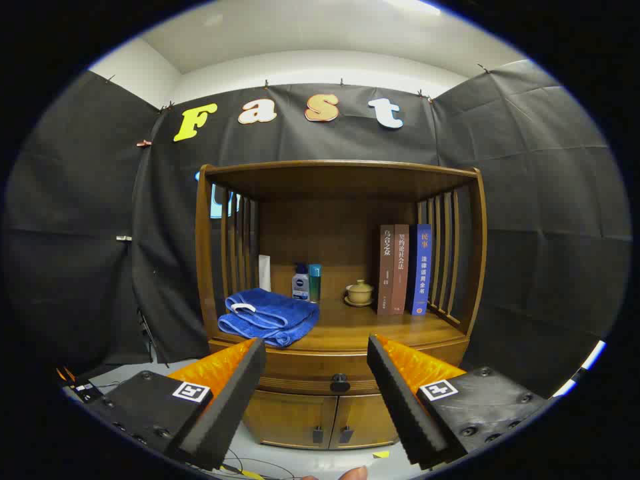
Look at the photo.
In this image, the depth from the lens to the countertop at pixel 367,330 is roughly 444 millimetres.
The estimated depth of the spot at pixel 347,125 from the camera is 1121 millimetres.
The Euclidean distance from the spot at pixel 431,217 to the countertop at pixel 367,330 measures 401 millimetres.
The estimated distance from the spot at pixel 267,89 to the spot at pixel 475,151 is 1382 millimetres.
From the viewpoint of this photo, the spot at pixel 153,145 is 1018 millimetres away.
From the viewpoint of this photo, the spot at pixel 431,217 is 574 millimetres away.
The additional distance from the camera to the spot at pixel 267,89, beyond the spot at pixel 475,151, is 282 millimetres.
